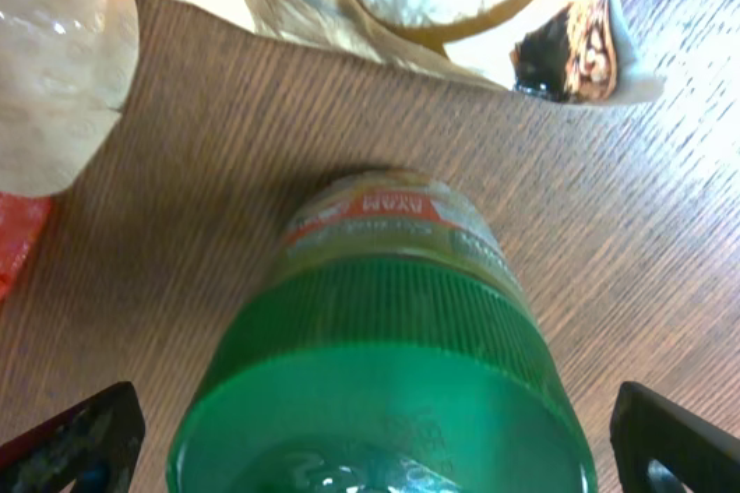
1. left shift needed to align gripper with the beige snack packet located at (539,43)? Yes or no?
No
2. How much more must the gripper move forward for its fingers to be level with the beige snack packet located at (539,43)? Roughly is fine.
3 centimetres
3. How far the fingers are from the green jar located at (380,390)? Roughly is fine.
4 centimetres
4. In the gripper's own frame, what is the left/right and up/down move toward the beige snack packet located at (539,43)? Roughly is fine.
Right: 3 centimetres; up: 7 centimetres
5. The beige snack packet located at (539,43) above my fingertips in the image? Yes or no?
Yes
